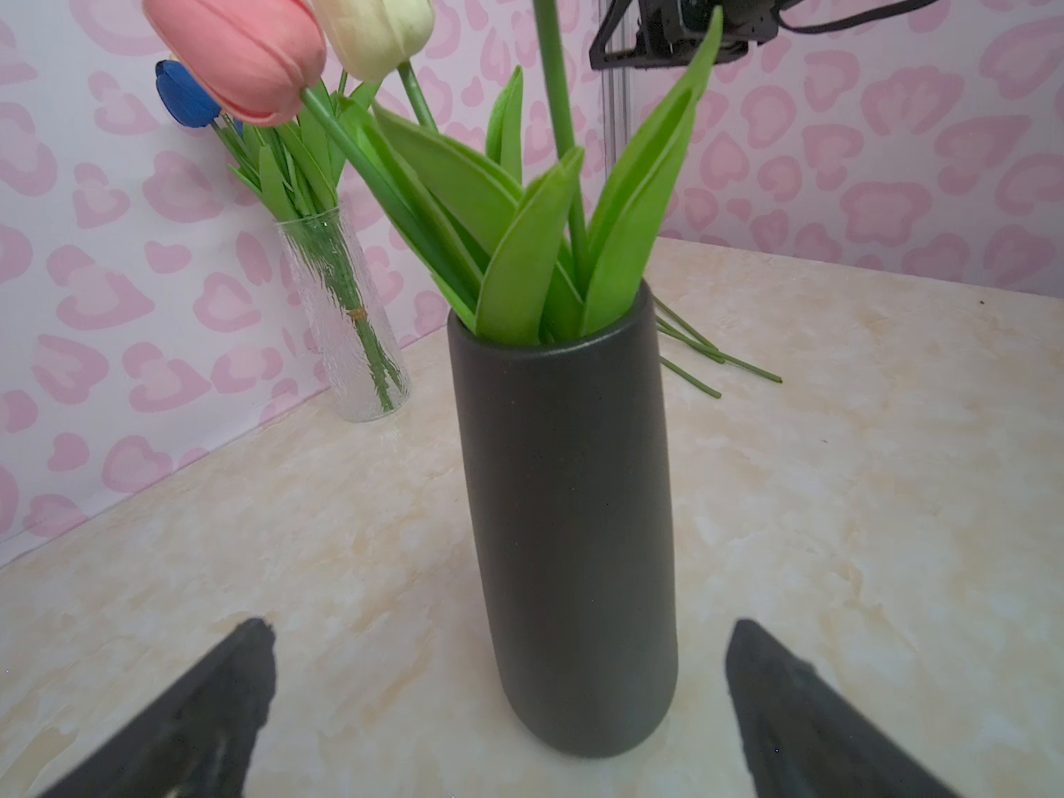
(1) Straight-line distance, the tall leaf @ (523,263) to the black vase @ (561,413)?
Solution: about 4.2 centimeters
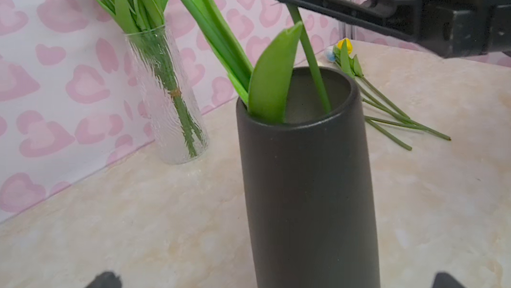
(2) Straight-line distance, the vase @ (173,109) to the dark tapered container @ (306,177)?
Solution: about 37.0 centimeters
